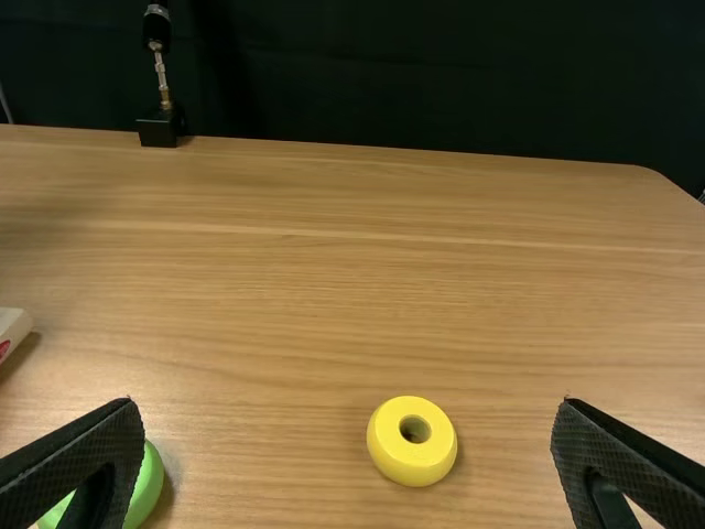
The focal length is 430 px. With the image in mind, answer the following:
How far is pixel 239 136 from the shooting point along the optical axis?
28.27 inches

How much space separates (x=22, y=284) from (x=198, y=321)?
148 millimetres

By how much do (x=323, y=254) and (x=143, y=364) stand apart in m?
0.175

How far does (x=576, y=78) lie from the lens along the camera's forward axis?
63.7 cm

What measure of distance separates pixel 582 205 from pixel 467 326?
28.4 cm

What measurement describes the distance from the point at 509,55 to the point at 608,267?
381 mm

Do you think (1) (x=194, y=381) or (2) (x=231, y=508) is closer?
(2) (x=231, y=508)

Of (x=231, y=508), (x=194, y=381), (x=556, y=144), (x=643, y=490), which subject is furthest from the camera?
(x=556, y=144)

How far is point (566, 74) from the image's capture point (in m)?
0.635

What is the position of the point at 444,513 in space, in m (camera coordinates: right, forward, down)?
(0.050, 0.216, 0.126)

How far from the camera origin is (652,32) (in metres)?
0.598

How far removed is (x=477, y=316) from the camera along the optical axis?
337mm

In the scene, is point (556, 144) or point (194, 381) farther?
point (556, 144)

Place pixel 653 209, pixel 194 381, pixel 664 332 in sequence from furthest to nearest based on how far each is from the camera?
pixel 653 209, pixel 664 332, pixel 194 381

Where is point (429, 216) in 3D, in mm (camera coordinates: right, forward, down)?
(89, 458, -53)

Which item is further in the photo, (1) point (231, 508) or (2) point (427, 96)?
(2) point (427, 96)

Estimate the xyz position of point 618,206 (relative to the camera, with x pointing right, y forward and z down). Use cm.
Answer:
(32.8, 50.9, -7.2)

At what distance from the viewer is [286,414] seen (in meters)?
0.255

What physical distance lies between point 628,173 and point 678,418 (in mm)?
433

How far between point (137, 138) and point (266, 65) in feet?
0.735

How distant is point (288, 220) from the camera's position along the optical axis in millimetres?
430

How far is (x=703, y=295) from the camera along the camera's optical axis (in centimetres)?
37.9

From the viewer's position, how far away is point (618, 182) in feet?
1.858
